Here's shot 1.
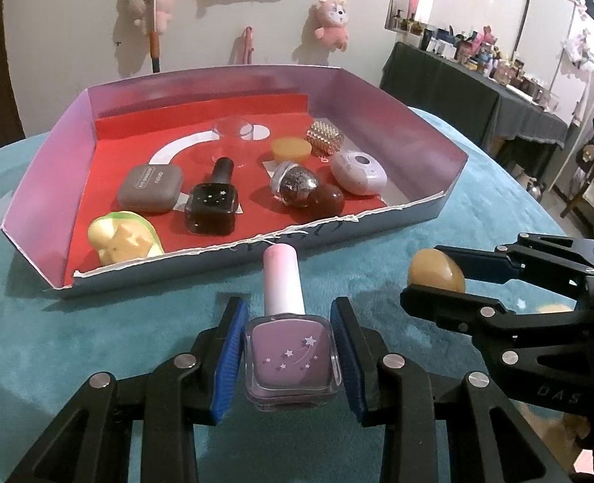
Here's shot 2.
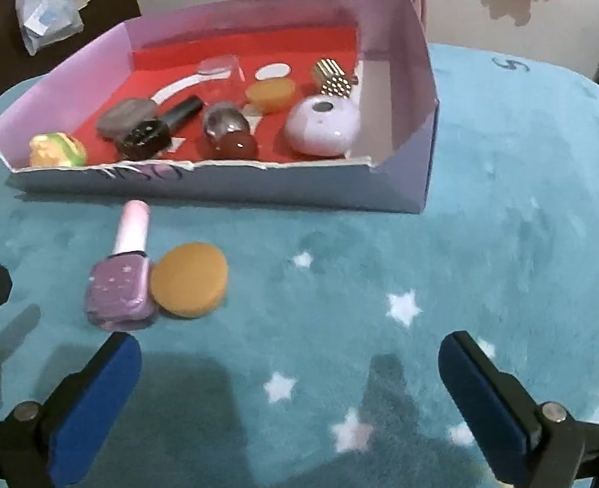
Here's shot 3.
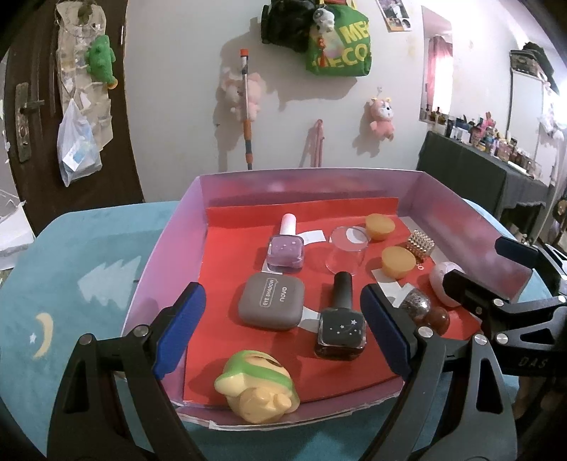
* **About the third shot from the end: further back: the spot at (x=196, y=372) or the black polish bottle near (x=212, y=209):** black polish bottle near (x=212, y=209)
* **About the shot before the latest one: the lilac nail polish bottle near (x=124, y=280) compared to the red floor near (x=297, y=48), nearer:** lilac nail polish bottle
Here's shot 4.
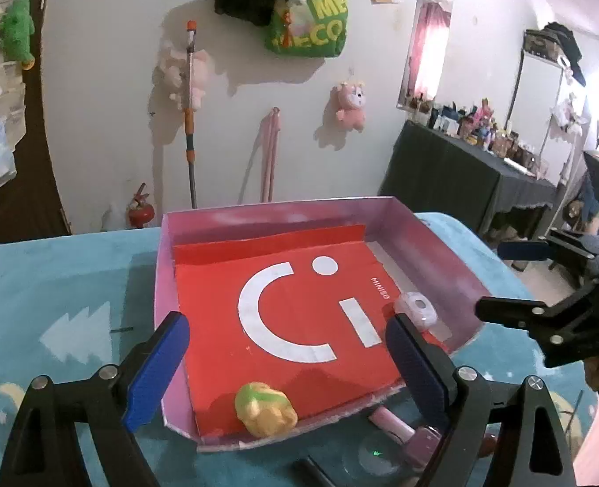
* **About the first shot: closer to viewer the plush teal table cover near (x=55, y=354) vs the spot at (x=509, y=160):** plush teal table cover near (x=55, y=354)
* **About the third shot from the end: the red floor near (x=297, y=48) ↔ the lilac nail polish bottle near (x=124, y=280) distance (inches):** 10.8
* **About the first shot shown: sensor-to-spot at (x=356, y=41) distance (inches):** 45.0
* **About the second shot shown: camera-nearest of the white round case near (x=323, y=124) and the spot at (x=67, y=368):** spot at (x=67, y=368)
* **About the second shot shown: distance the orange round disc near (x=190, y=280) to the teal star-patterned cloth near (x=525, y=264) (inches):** 6.4
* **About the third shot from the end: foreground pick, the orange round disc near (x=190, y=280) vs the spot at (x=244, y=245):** orange round disc near (x=190, y=280)
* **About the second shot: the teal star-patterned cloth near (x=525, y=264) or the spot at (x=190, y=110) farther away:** spot at (x=190, y=110)
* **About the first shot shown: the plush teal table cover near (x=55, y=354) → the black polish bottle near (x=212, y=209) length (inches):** 5.5
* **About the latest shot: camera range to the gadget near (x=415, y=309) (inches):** 10.6
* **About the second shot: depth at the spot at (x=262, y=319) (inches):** 6.3
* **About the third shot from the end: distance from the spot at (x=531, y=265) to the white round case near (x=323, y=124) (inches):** 5.5
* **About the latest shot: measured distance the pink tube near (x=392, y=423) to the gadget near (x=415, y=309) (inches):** 5.0
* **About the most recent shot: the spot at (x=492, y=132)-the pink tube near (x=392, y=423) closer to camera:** pink tube near (x=392, y=423)
